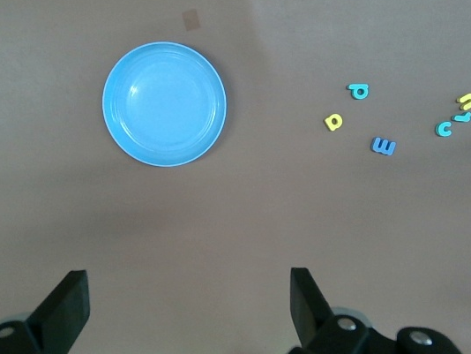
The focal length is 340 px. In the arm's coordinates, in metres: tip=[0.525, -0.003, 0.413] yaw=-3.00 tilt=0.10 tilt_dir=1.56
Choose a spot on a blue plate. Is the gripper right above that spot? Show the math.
Blue plate: pixel (163, 98)
Where the gripper would land: (210, 137)
Offset right in the image ≈ -0.076 m
Offset up in the image ≈ 0.064 m
Image right, in the arm's axes = (cos(yaw), sin(yaw)) = (cos(-3.00), sin(-3.00)) = (-0.990, -0.141)
Image up, in the arm's axes = (-sin(yaw), cos(yaw)) = (0.141, -0.990)
Move = offset right * image right + offset up * image up = -0.076 * (-0.990, -0.141) + 0.064 * (0.141, -0.990) = (0.084, -0.053) m
Target = tip + move = (0.525, -0.003) + (0.084, -0.053) = (0.609, -0.056) m
Distance to move = sqrt(0.084^2 + (-0.053)^2) = 0.099 m
Lined up (within 0.02 m)? 0.099 >= 0.02, so no
